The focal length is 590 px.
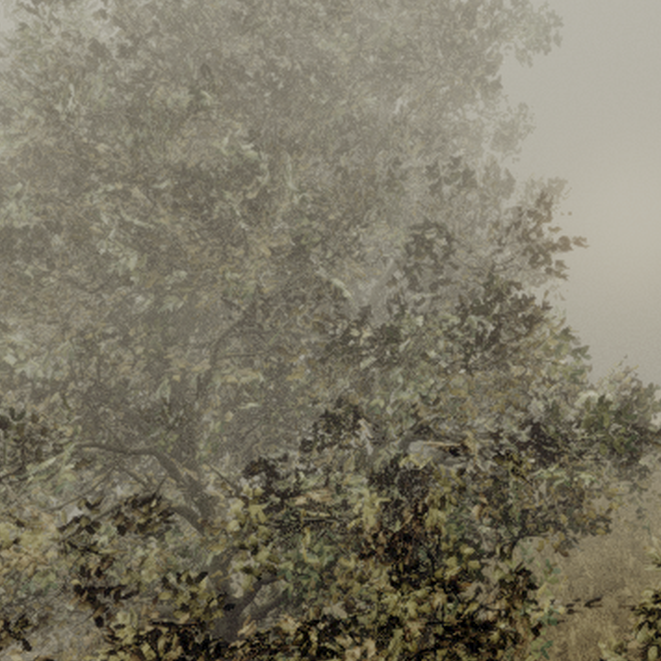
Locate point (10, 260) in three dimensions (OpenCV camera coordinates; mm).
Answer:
(-3824, -905, 8005)

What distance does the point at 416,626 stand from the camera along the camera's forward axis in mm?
4125

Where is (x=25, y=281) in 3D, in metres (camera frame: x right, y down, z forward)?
(-3.71, -0.67, 8.14)

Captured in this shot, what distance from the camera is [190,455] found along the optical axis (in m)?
9.12

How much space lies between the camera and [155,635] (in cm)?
519

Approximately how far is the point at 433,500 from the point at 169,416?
4.41m

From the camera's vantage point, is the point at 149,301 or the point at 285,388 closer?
the point at 149,301

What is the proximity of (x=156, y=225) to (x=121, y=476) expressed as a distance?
261 inches

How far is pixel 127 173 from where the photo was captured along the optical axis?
7.26 metres

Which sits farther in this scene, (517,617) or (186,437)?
(186,437)

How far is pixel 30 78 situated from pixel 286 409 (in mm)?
6723

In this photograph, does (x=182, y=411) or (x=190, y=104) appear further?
(x=182, y=411)

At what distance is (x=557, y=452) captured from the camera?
7450mm

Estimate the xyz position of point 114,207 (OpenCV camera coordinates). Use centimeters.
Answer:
(-247, -149, 744)

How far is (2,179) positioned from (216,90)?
3.69 metres

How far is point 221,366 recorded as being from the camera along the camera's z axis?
30.9 feet

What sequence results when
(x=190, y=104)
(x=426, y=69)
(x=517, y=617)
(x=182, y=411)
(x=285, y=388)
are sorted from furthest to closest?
(x=285, y=388)
(x=426, y=69)
(x=182, y=411)
(x=190, y=104)
(x=517, y=617)

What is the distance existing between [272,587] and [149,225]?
661 centimetres

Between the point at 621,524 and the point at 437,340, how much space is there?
29.8ft

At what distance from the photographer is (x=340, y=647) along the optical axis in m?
4.99

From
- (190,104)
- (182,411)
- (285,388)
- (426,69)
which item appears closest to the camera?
(190,104)

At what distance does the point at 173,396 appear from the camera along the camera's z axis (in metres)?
9.54

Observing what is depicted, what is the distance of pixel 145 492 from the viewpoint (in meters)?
8.40
